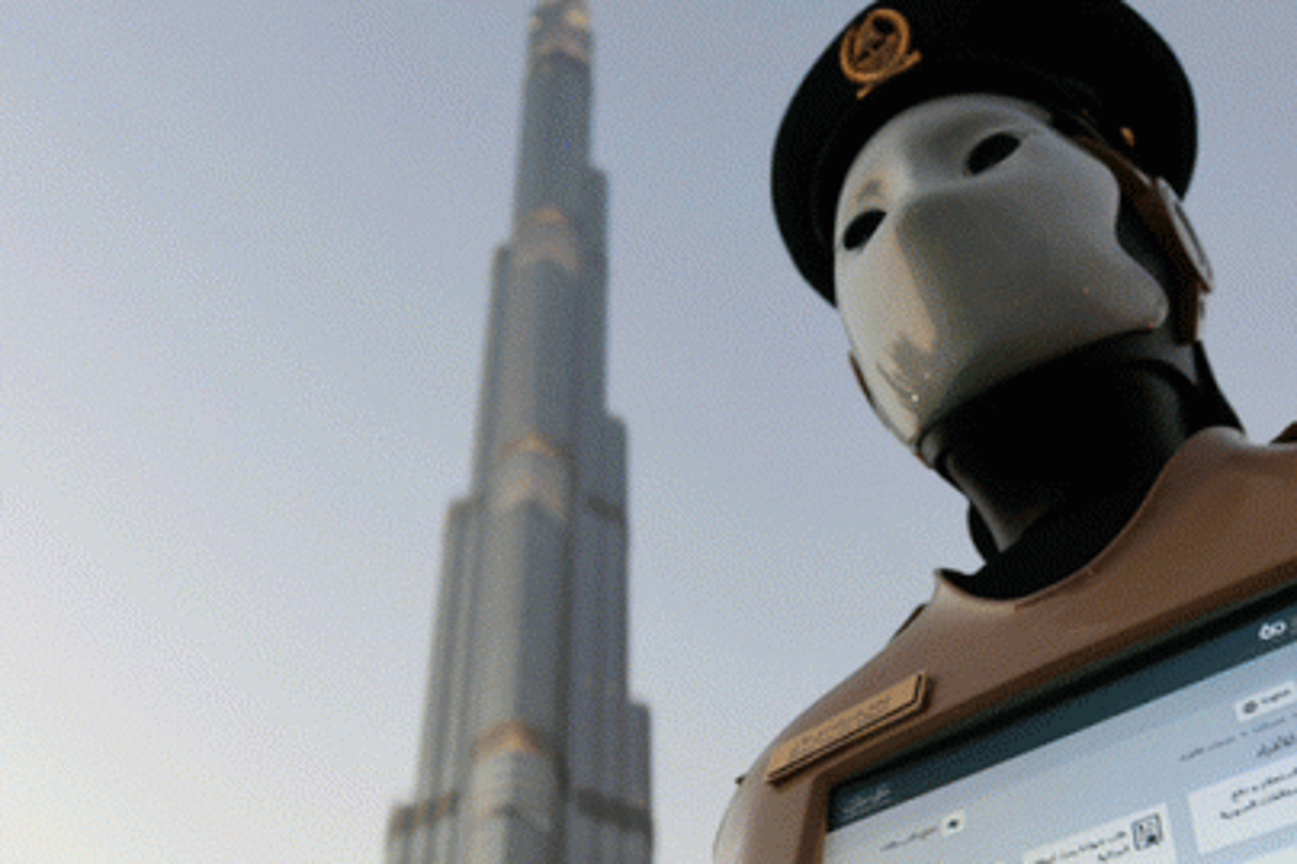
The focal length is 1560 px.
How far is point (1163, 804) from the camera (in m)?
0.534
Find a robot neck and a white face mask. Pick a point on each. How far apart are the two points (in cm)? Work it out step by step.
Robot neck: at (1064, 460), depth ~ 76.7 cm
White face mask: at (977, 255), depth ~ 75.9 cm
Difference in the image plane ~ 10.8 cm
Depth difference = 76.7 - 75.9 = 0.8 cm
Straight-line distance = sqrt(difference in the image plane**2 + depth difference**2) = sqrt(10.8**2 + 0.8**2) = 10.8 cm
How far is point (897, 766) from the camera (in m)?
0.630
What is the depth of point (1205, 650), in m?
0.558
